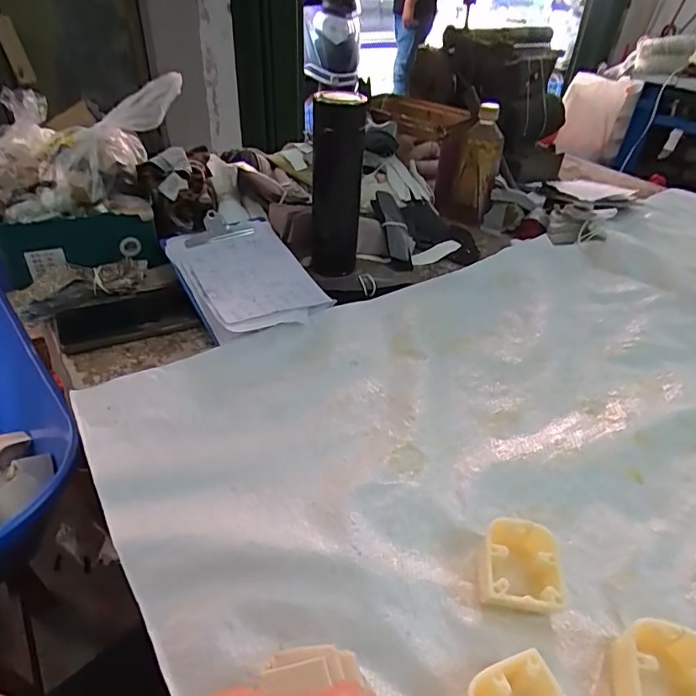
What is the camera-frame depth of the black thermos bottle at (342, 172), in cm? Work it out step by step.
Opposite edges: (340, 91), (339, 277)
Real size across the view ≈ 25.3 cm
Apparent size = √((340 − 339)² + (277 − 91)²) = 186 px
Focal length ≈ 490 px
Depth = focal length × real size ÷ apparent size = 490 × 25.3 ÷ 186 = 66.7 cm
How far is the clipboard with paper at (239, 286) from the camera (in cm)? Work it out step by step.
Opposite edges: (213, 213), (276, 326)
Real size across the view ≈ 15.8 cm
Apparent size = √((276 − 213)² + (326 − 213)²) = 129 px
Depth = focal length × real size ÷ apparent size = 490 × 15.8 ÷ 129 = 60.0 cm
